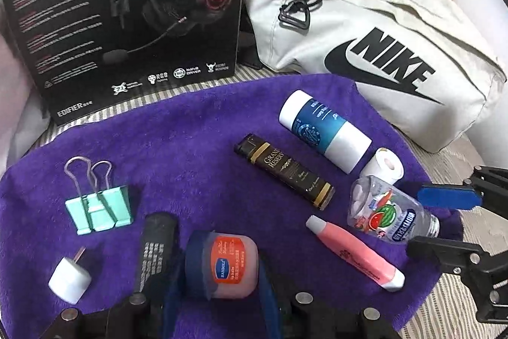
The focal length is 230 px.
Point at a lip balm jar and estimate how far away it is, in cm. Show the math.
Location: (222, 263)
Endpoints: (220, 298), (223, 233)
Span in the image = sqrt((223 - 220)^2 + (298 - 233)^2) = 65 px
Physical span: about 3.2 cm
Distance = focal length * physical span / span in the image = 230 * 3.2 / 65 = 11.3 cm
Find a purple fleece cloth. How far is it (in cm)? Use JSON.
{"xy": [172, 149], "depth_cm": 17.3}
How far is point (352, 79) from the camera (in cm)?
18.8
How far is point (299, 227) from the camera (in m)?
0.149
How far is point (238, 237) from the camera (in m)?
0.115
